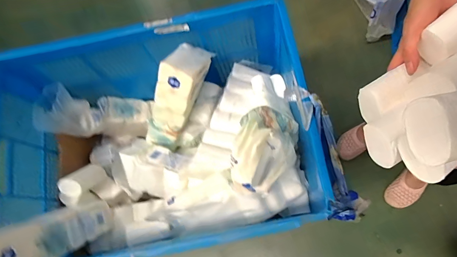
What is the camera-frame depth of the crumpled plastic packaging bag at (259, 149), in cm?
70.9
